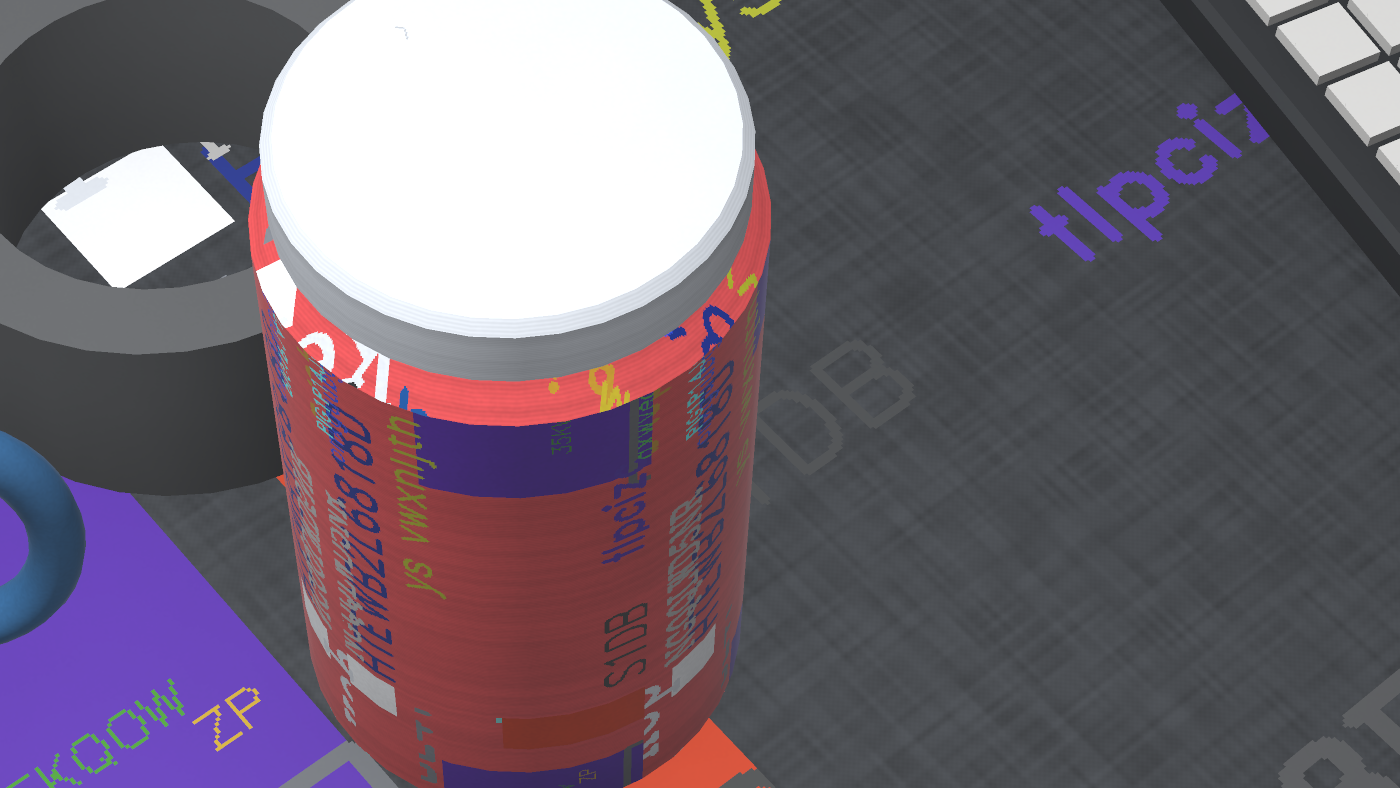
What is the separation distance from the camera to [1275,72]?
0.66 m

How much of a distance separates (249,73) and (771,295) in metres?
0.12

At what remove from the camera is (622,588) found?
51.1 centimetres

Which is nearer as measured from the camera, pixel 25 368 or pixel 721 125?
pixel 721 125

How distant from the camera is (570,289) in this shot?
0.45 metres

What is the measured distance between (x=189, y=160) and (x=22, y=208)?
1.50 inches

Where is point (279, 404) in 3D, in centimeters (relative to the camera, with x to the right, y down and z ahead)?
(-6.9, 0.2, 50.2)

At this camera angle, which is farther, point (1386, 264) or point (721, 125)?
point (1386, 264)

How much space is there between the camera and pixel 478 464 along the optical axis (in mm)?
472

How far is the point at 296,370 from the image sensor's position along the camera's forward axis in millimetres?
480

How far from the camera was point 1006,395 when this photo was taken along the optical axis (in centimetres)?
63.0

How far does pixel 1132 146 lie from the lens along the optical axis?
669mm

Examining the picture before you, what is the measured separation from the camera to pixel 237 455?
23.72 inches

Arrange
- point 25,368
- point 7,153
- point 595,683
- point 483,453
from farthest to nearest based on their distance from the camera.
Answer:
point 7,153, point 25,368, point 595,683, point 483,453

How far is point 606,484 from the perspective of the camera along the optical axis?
482 millimetres

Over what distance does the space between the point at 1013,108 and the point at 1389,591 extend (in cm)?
14.0

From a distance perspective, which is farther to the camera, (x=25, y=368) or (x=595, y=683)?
(x=25, y=368)

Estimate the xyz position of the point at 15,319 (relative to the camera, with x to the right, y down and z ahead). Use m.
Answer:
(-0.128, -0.014, 0.575)

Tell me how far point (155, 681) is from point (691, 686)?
106 millimetres

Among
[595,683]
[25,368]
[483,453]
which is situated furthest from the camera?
[25,368]

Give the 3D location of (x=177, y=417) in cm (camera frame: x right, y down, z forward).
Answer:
(-10.0, 0.4, 58.8)

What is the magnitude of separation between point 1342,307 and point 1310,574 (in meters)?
0.07

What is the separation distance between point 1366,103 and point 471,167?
26.0cm
